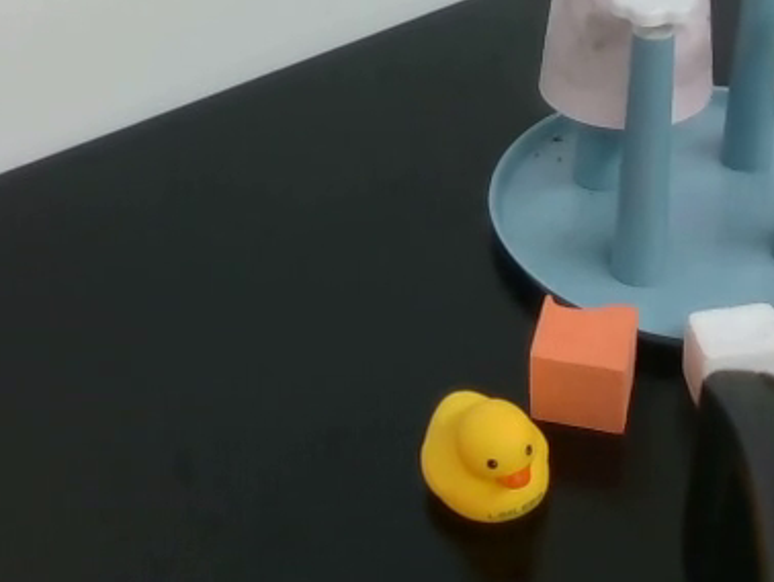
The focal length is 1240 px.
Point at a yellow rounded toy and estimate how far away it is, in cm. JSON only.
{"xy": [482, 449], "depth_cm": 42.4}
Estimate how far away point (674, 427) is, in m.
0.460
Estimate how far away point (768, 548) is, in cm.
8.5
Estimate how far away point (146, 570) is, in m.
0.425
